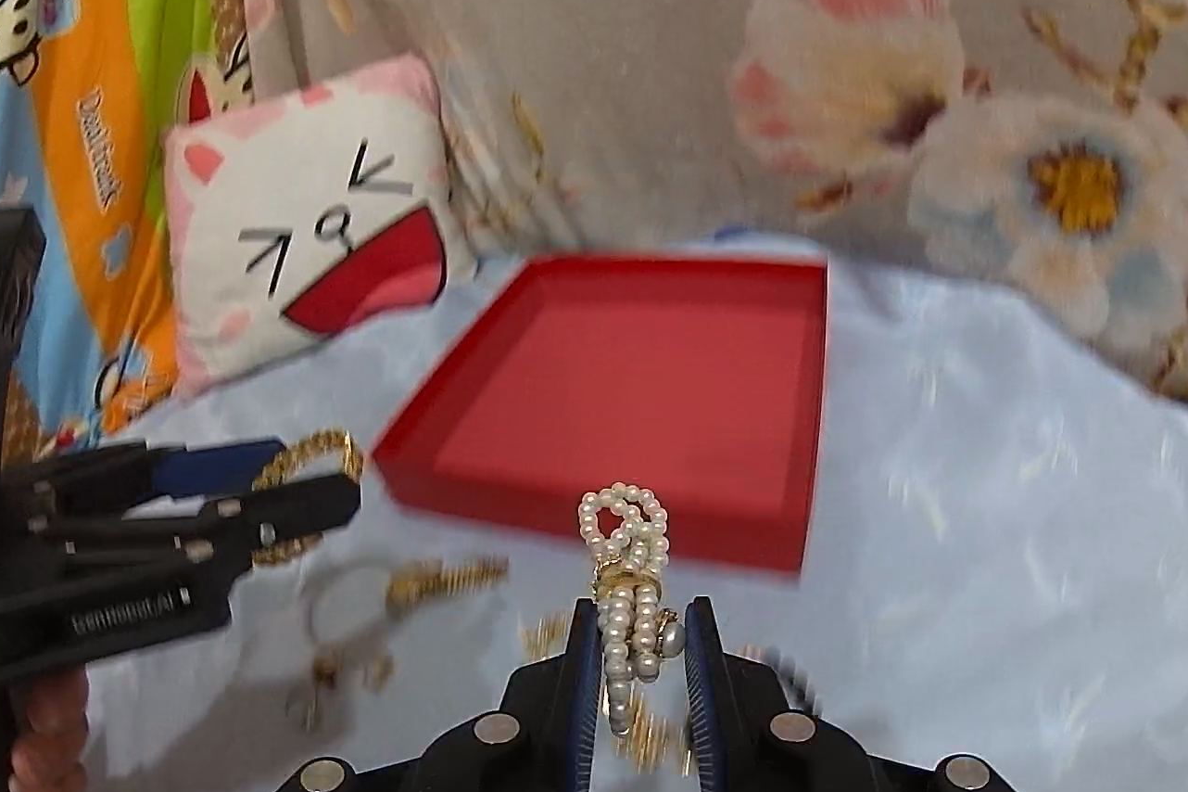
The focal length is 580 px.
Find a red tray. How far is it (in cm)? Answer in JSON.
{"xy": [678, 379], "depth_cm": 38.7}
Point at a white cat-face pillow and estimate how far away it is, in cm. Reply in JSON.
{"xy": [308, 208], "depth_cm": 46.1}
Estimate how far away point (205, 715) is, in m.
0.221
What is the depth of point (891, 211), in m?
0.365
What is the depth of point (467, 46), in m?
0.438
